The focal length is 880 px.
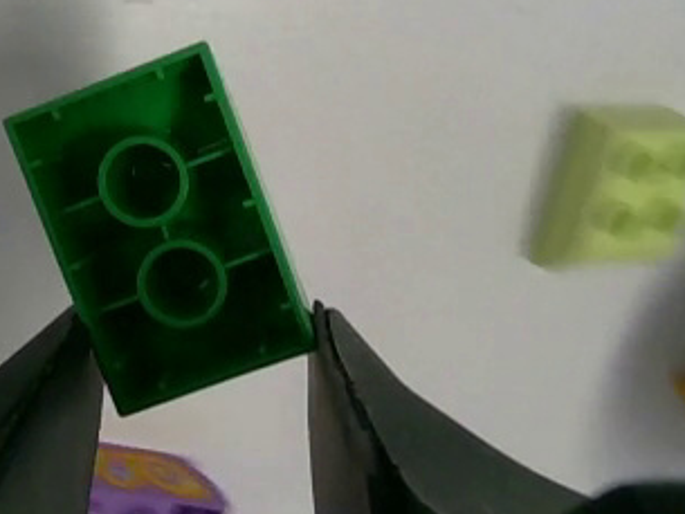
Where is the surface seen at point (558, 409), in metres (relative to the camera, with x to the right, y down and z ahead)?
(0.069, 0.049, 0.294)

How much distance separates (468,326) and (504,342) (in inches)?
0.62

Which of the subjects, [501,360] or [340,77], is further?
[501,360]

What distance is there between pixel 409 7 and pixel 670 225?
0.09 metres

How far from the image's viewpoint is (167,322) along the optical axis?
0.12 meters

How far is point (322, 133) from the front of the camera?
0.681ft

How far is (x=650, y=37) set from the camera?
0.757 ft

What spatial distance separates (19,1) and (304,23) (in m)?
0.06

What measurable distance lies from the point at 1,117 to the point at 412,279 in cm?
11.6

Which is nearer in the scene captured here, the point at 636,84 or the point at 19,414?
the point at 19,414

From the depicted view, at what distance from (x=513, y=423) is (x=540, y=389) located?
1.4 cm

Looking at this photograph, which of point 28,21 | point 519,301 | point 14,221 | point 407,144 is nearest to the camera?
point 28,21

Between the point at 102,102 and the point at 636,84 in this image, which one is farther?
the point at 636,84

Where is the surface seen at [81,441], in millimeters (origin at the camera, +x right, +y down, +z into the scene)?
(-36, 26, 120)

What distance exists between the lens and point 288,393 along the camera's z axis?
24.5cm

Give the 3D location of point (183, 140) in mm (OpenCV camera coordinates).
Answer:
(-23, -17, 125)

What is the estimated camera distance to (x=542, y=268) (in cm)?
25.9

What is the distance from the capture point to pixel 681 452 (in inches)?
13.17

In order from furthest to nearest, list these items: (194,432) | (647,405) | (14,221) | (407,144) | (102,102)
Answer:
(647,405) → (194,432) → (407,144) → (14,221) → (102,102)

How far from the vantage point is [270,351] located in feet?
0.43

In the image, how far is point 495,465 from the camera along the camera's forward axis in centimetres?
8.6

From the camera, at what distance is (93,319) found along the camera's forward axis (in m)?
0.12
